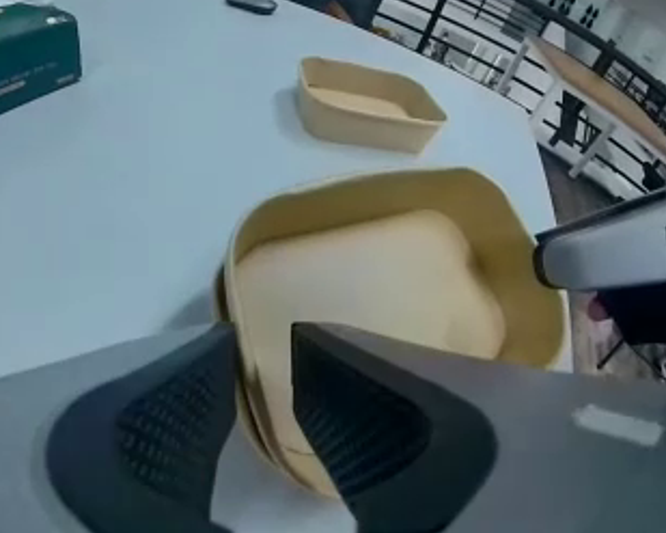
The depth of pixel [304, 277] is 16.6 centimeters.
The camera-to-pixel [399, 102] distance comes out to 39.2 centimeters.
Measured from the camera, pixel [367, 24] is 100.7 centimeters away.
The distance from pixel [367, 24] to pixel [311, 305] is 123.9 centimeters.
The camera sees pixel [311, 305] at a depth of 16.5 centimeters.
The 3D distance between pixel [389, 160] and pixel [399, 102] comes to 12.3 centimeters.
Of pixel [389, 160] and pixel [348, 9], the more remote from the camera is pixel [348, 9].
